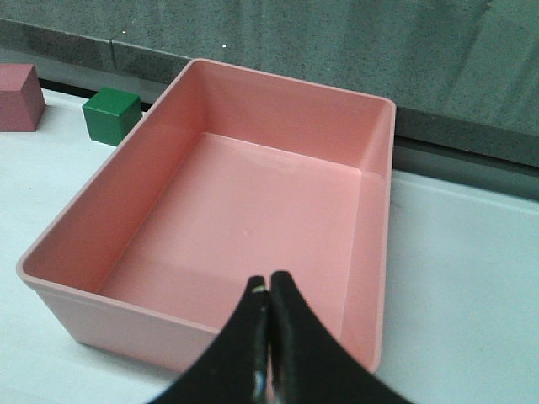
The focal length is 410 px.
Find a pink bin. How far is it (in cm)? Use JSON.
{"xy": [251, 172], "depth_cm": 50.7}
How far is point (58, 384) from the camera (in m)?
0.320
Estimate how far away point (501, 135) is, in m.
0.474
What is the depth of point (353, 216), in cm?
47.3
